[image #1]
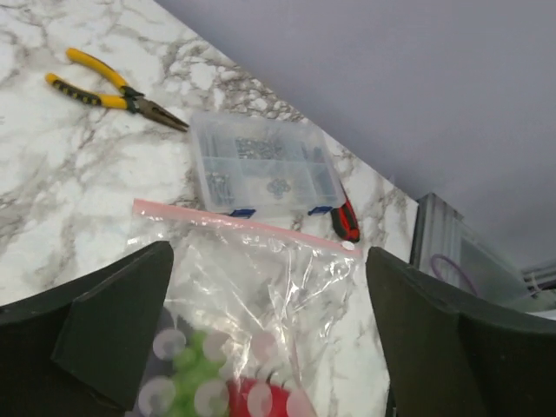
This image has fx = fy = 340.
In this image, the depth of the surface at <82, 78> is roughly 408 mm.
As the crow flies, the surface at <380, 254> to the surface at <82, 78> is 432 mm.
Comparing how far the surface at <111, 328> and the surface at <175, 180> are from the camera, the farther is the surface at <175, 180>.
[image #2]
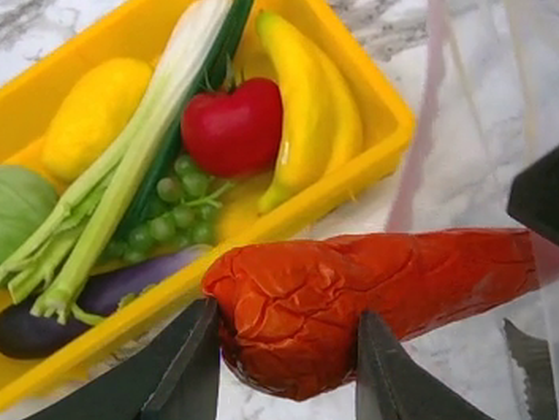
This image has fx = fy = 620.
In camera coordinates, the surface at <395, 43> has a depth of 517 mm.
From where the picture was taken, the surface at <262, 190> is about 495 mm away.
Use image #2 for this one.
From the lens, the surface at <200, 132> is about 453 mm away.
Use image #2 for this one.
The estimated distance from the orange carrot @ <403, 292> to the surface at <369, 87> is 313 mm.
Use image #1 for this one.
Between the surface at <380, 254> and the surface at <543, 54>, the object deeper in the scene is the surface at <543, 54>.
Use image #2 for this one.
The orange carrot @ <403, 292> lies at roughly 150 mm from the camera.
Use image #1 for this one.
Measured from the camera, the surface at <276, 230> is 454 mm away.
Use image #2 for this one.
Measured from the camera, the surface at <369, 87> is 443 mm away.
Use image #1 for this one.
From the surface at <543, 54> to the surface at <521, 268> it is 461 mm.
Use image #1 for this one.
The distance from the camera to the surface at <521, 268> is 714 mm.
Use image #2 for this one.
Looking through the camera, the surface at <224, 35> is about 496 mm away.
